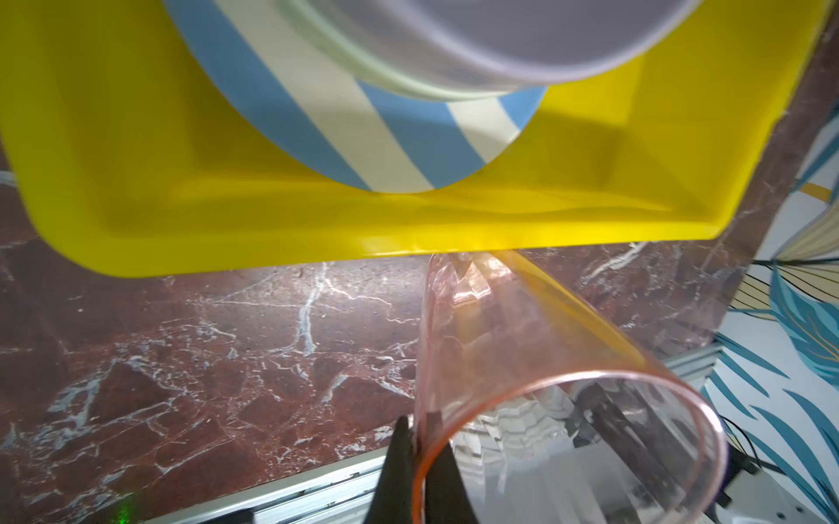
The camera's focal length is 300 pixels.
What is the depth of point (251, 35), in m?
0.12
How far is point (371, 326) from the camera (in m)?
0.25
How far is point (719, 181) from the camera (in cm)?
21.6
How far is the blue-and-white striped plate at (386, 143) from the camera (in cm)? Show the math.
Real size ≈ 15.6 cm
Edges: (193, 53), (498, 154)
Apparent size = √((498 - 193)² + (154 - 53)²) = 321 px
Distance from the camera = focal length · real size / apparent size = 300 · 15.6 / 321 = 14.6 cm
